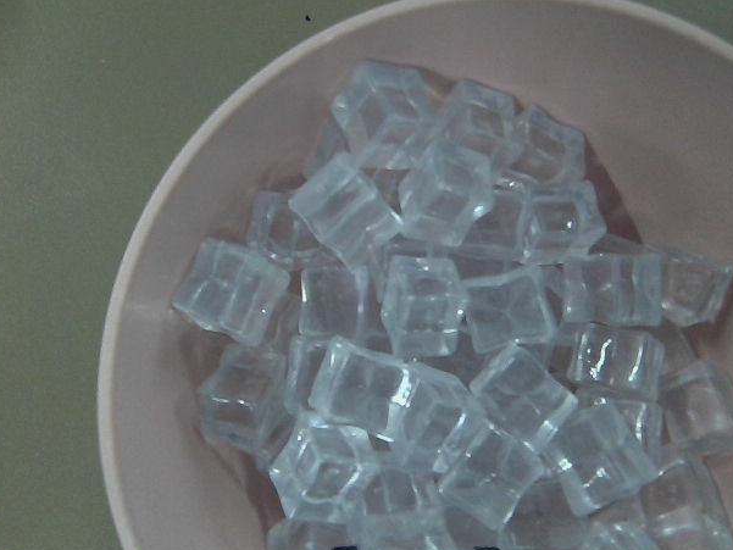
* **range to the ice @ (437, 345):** 0.167 meters.
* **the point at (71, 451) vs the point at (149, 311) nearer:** The point at (149, 311).
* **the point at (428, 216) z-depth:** 0.165 meters.
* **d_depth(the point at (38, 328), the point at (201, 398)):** 0.072 meters.
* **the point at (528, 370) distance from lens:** 0.164 meters.
